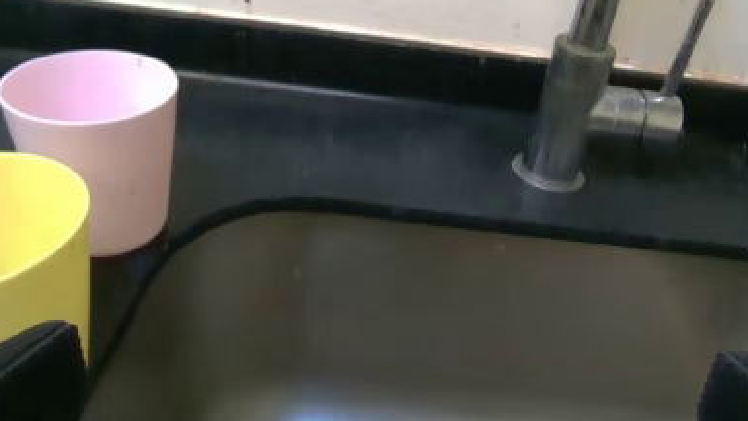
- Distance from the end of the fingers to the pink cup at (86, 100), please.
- Approximately 25.3 centimetres.
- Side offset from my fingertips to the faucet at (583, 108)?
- Right: 10.7 centimetres.
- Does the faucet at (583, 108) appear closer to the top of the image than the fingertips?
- Yes.
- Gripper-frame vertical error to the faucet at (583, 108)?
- Down: 8.2 centimetres.
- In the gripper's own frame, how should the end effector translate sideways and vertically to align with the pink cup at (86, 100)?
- Left: 14.8 centimetres, down: 4.6 centimetres.
